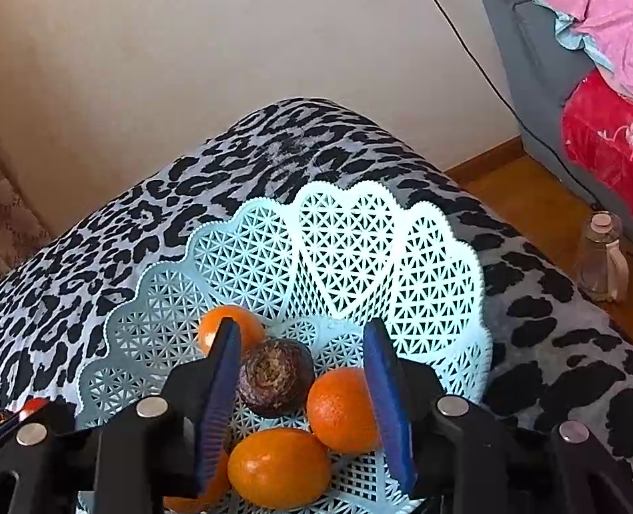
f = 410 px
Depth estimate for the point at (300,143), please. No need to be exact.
42 cm
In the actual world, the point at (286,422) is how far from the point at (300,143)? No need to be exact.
30 cm
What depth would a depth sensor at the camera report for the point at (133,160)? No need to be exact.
121 cm
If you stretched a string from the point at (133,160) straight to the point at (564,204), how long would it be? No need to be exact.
139 cm
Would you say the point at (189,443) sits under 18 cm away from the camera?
Yes
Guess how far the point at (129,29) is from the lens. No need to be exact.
98 cm
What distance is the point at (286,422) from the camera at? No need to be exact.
19 cm
